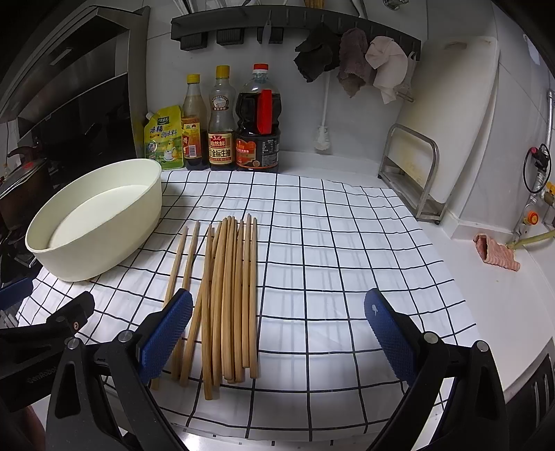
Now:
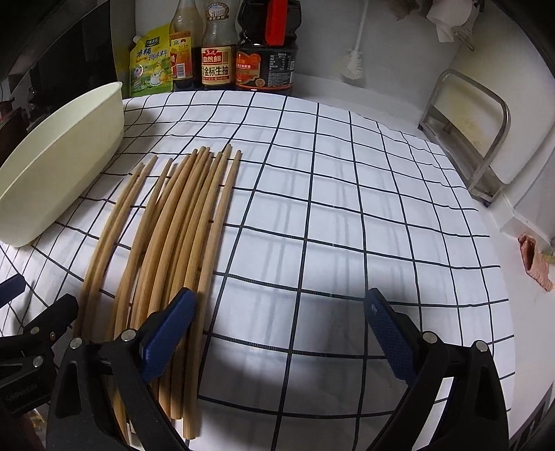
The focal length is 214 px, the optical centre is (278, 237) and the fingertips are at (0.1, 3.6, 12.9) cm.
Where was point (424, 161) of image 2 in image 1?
[379, 206]
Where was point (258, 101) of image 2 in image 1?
[258, 179]
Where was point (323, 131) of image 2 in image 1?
[305, 198]
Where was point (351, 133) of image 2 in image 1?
[324, 197]
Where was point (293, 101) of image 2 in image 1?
[282, 177]
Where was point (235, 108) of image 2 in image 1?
[242, 185]
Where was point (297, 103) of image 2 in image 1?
[284, 179]
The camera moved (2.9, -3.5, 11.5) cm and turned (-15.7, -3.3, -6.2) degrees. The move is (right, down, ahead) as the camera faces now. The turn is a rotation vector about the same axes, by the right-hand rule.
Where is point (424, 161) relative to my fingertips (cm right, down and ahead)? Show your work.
Same point in image 1: (379, 206)
Lens distortion: too large to triangulate
Depth ≈ 23.5 cm
Right of the camera ≈ 20.4 cm
Down from the camera ≈ -10.5 cm
From the fingertips = (right, down, depth) − fingertips = (20.4, -10.5, 23.5) − (0.1, 3.6, 12.9) = (20.3, -14.1, 10.6) cm
Between the fingers? no
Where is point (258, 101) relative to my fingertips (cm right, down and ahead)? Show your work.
Same point in image 1: (258, 179)
Lens distortion: too large to triangulate
Depth ≈ 25.8 cm
Right of the camera ≈ -2.9 cm
Down from the camera ≈ -19.2 cm
From the fingertips = (right, down, depth) − fingertips = (-2.9, -19.2, 25.8) − (0.1, 3.6, 12.9) = (-3.0, -22.8, 12.9) cm
Between the fingers? no
